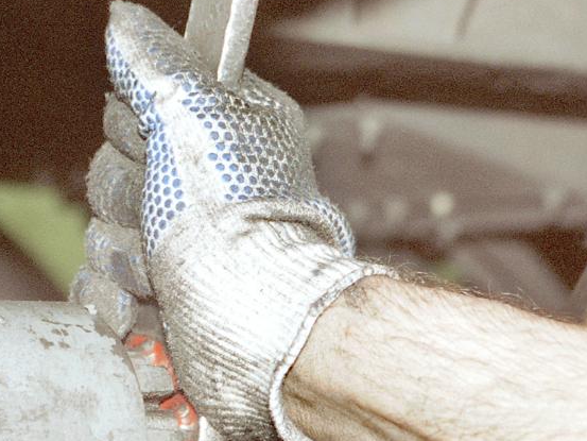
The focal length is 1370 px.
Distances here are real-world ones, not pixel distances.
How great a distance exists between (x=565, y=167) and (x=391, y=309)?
958 millimetres

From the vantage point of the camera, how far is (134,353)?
86 centimetres

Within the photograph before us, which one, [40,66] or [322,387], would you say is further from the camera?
[40,66]

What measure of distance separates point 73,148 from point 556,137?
629mm

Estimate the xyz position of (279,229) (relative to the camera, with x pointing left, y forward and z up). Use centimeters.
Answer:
(1, 85, -1)

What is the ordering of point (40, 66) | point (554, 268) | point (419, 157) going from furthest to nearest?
point (554, 268) → point (419, 157) → point (40, 66)

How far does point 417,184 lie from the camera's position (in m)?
1.65

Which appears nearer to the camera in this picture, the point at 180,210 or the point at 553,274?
the point at 180,210

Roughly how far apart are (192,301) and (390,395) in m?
0.13

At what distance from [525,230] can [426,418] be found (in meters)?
0.94

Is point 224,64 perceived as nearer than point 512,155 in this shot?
Yes

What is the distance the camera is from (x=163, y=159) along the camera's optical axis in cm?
85

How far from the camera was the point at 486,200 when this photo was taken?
65.7 inches

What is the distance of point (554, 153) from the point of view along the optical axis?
5.64 feet

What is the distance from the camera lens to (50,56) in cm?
136

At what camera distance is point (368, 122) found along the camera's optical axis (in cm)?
159

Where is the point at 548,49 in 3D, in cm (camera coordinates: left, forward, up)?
(-27, 149, 18)

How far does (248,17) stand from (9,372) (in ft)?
0.91

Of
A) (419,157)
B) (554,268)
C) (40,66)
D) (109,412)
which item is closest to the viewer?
(109,412)

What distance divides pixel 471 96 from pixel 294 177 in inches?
30.1

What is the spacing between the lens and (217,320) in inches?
31.7

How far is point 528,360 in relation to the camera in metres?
0.79

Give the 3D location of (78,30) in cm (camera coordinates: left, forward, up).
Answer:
(21, 130, 18)
